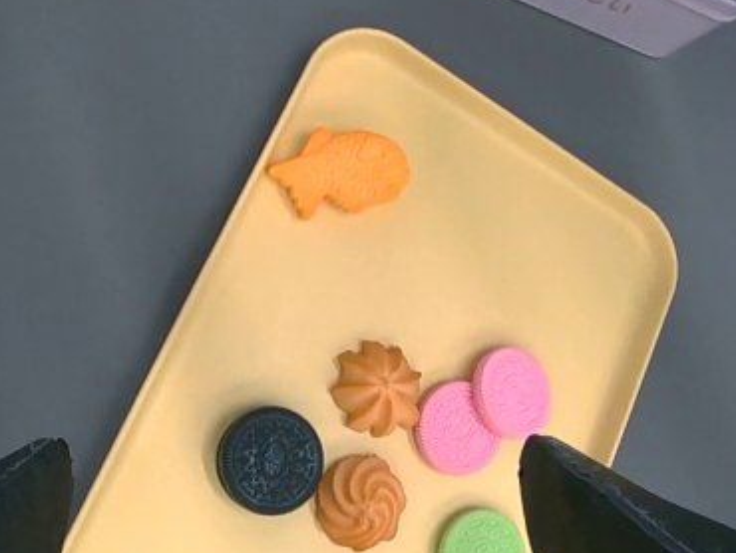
Between point (635,269) and point (2,130), the lens is nearest to point (2,130).
The distance separating point (573,367) and point (635,269) is roughly 7 cm.
Comparing how far point (191,241) and point (573,367) are from the camera, the farther is point (573,367).
The distance from point (697,197) to point (639,26) is 10 cm.
